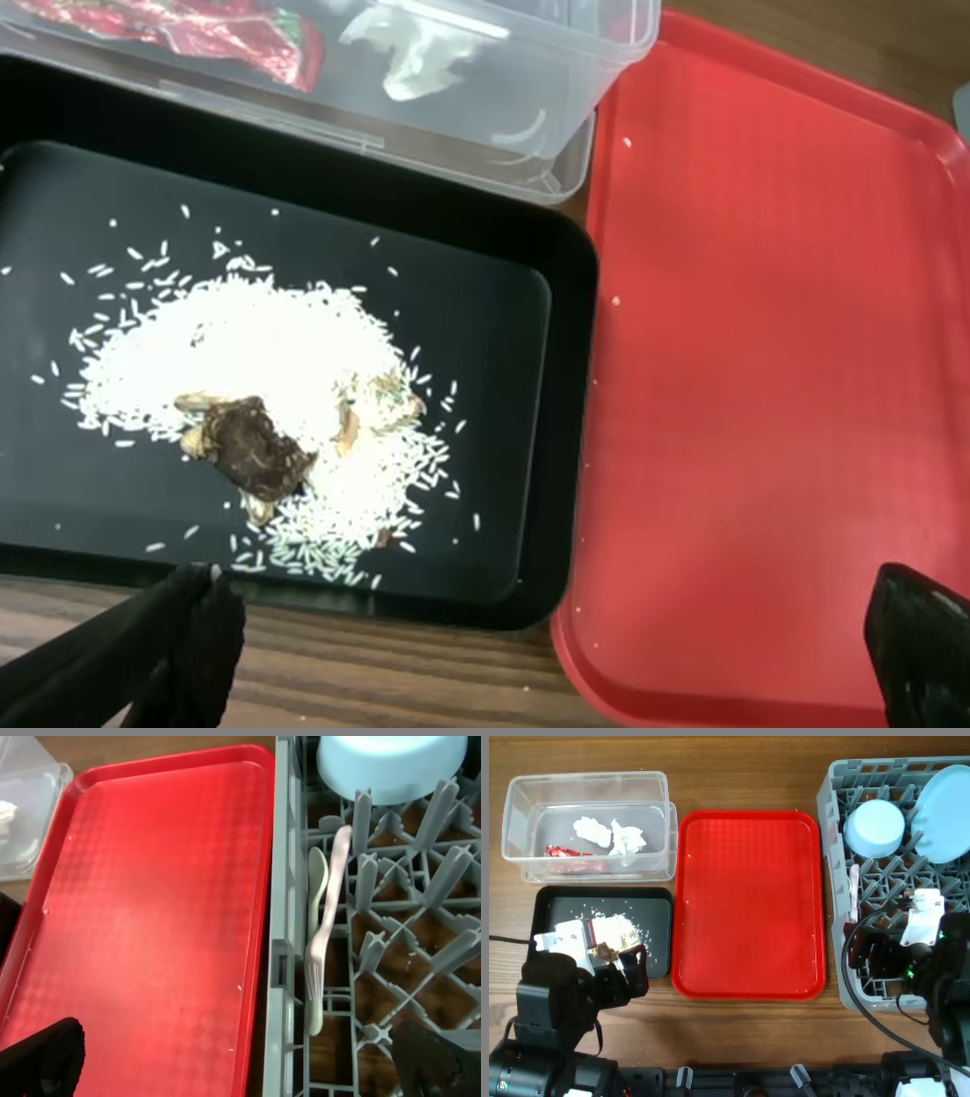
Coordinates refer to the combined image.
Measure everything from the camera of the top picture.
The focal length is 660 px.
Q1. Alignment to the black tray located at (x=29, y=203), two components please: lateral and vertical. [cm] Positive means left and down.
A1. [21.8, -1.5]

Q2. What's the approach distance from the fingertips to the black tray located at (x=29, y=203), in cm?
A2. 20.0

